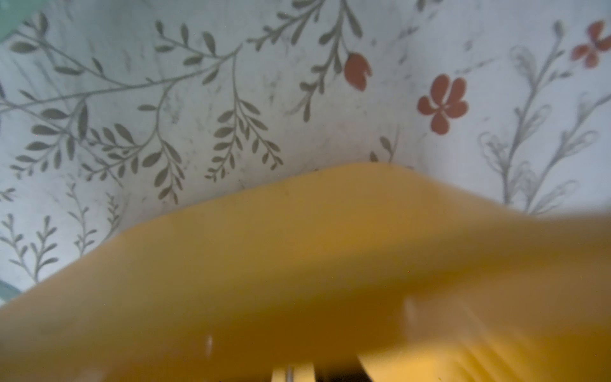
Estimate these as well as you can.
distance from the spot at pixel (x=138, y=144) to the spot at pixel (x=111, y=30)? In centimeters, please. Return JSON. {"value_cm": 3.3}
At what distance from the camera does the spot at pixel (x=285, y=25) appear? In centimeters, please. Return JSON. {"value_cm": 6.5}
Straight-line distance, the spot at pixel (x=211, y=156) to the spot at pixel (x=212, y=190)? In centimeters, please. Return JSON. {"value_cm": 1.2}
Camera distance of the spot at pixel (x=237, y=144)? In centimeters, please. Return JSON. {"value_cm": 7.7}
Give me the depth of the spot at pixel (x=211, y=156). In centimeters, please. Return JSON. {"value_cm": 7.8}
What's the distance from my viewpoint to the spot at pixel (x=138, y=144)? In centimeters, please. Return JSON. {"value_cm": 7.7}
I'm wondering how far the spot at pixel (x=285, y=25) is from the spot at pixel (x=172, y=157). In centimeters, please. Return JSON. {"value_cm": 5.7}
